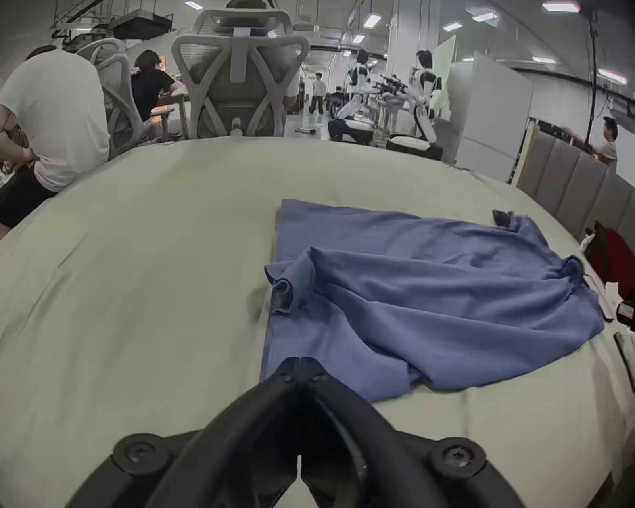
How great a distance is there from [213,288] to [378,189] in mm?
386

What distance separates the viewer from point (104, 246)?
0.24 meters

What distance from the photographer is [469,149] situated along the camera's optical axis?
242.9cm

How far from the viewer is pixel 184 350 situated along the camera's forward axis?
152mm

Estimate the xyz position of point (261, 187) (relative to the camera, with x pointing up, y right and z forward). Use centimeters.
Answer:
(12.8, -10.5, 41.9)

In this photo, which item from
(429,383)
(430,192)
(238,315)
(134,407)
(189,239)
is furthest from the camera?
(430,192)

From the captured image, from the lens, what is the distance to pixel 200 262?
9.27 inches

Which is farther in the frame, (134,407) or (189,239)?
(189,239)

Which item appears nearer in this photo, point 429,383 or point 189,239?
point 429,383

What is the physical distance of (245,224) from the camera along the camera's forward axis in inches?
12.04

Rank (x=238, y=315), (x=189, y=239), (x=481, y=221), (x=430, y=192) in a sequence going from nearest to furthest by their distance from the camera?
(x=238, y=315) → (x=189, y=239) → (x=481, y=221) → (x=430, y=192)

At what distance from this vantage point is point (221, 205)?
0.35m

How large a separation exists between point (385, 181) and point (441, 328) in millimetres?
425

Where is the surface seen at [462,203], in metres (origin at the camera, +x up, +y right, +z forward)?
(0.129, 0.364, 0.499)

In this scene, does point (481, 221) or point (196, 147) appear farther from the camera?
point (196, 147)

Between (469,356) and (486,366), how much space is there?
0.91 inches

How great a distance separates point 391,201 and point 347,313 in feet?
1.00

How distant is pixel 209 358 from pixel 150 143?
1.55 meters

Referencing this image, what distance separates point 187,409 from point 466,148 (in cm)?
345.0

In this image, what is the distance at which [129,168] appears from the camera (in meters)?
0.54

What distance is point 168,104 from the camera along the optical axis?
1107 mm

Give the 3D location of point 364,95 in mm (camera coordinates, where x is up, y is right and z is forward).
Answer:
(2377, 747, 2888)

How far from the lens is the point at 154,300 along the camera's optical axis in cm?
18.5
